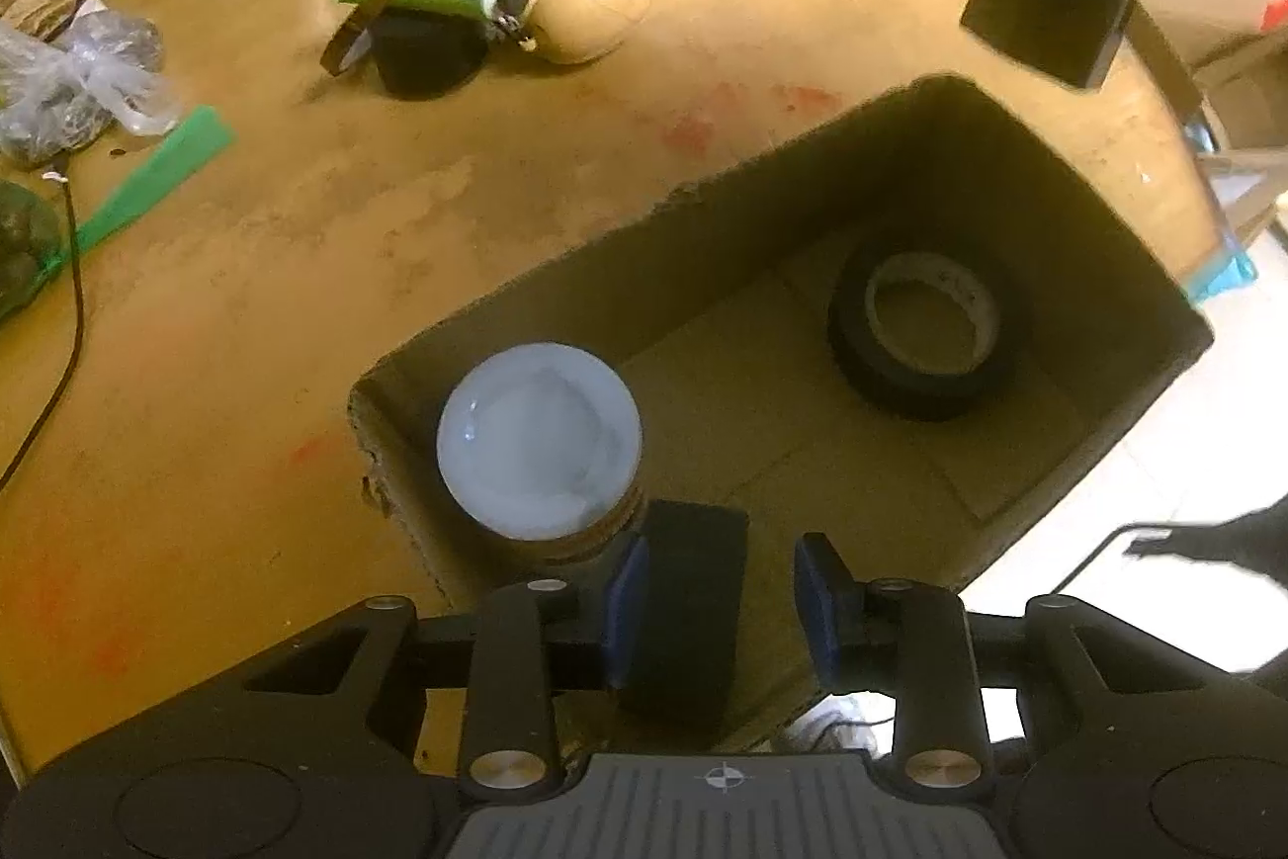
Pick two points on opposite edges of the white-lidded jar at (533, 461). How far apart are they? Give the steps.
Actual span ~ 5.4 cm
Endpoints: (475, 520), (619, 376)
Span in the image = sqrt((619 - 475)**2 + (520 - 376)**2) = 204 px
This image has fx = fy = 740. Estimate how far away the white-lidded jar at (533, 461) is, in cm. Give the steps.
Distance = focal length * actual span / span in the image = 740 * 5.4 / 204 = 19.6 cm
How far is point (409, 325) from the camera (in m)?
0.272
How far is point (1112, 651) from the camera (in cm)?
7.8
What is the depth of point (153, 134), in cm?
31.1
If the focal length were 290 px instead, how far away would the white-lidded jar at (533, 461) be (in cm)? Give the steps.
Distance = focal length * actual span / span in the image = 290 * 5.4 / 204 = 7.7 cm
